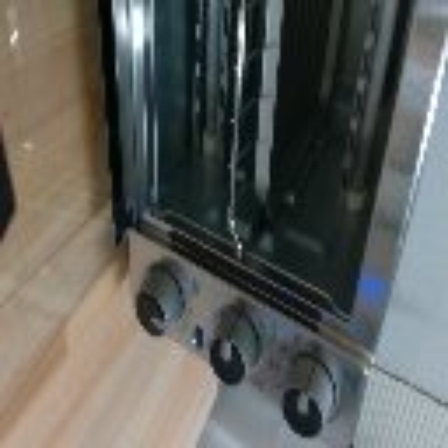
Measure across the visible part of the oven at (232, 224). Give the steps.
Physical span: about 20.1 cm
Opposite edges: (117, 224), (404, 224)
Apparent span = 404 - 117 = 287 px
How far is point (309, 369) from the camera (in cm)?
29.8
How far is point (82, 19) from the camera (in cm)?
27.6
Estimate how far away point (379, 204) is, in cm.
25.0
